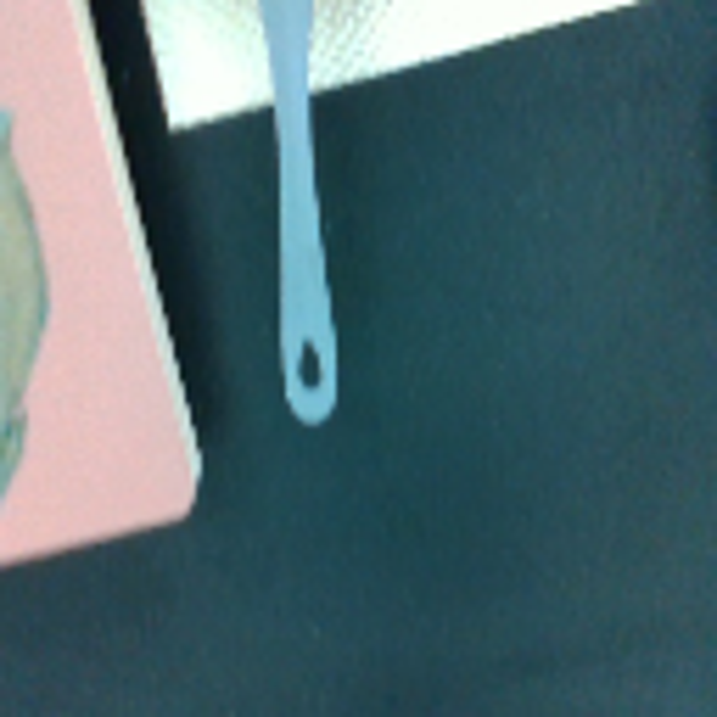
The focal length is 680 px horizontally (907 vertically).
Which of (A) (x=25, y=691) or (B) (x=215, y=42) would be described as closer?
(B) (x=215, y=42)

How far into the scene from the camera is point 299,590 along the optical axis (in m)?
0.291

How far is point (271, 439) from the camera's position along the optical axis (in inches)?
10.52

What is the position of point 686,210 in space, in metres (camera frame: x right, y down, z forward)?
(0.116, -0.041, 0.243)

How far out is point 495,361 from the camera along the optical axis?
259 mm

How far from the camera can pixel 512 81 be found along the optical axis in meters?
0.227

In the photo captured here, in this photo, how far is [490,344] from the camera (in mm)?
257

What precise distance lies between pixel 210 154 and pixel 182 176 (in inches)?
0.45

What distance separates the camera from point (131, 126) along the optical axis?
0.225m

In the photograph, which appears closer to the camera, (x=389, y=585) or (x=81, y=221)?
(x=81, y=221)

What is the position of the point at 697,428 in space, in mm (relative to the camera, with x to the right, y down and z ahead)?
(135, 19, 273)

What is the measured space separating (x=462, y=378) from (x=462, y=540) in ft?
0.185

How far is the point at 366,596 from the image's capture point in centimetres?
29.2

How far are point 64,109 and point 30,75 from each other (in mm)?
10

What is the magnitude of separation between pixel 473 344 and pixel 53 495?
0.154 meters

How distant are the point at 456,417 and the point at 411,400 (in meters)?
0.019

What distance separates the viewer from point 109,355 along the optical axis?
0.714ft

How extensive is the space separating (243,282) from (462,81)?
0.301ft

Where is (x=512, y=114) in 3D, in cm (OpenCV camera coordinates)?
(5.2, -6.3, 23.0)

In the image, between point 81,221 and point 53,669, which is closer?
point 81,221

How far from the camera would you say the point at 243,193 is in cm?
23.6
